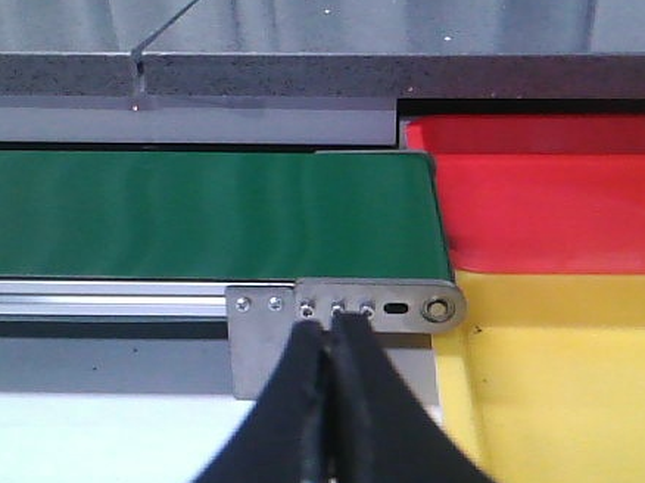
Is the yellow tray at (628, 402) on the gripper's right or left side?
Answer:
Right.
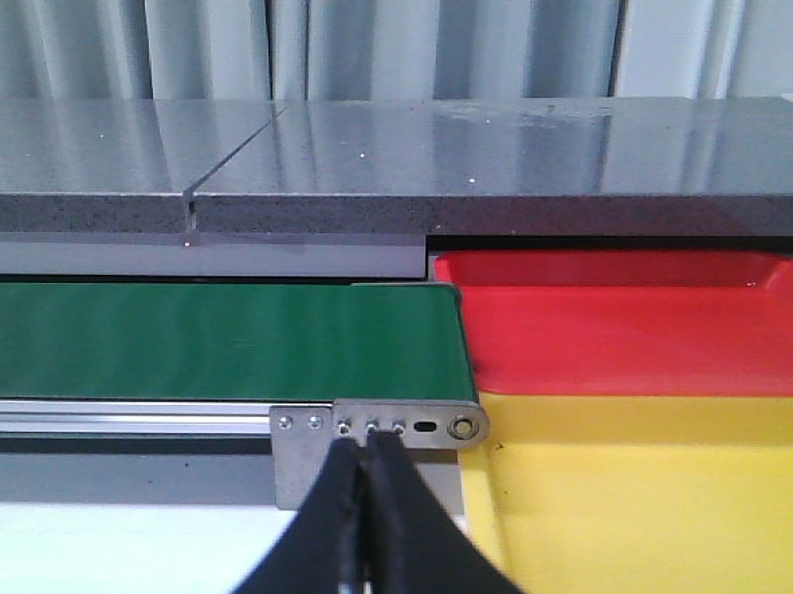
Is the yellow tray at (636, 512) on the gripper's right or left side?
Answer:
Right.
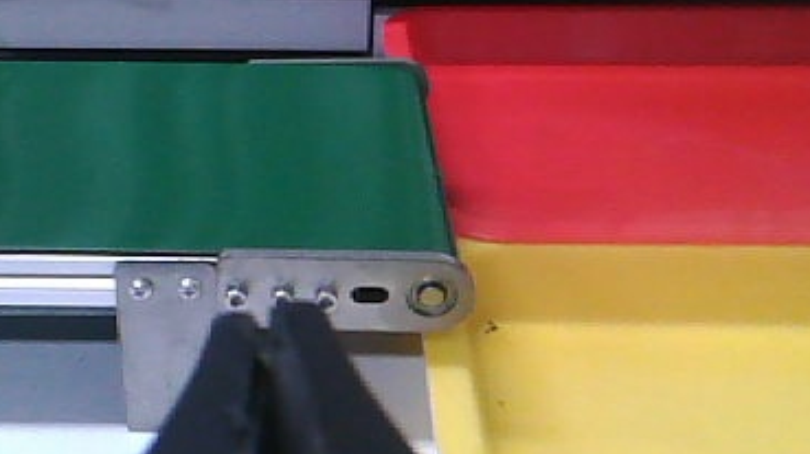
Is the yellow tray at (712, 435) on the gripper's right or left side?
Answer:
Right.
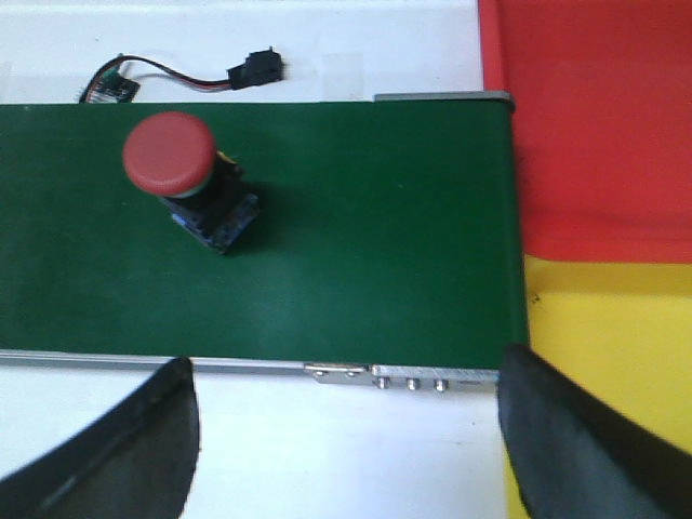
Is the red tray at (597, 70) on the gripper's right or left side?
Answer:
Right.
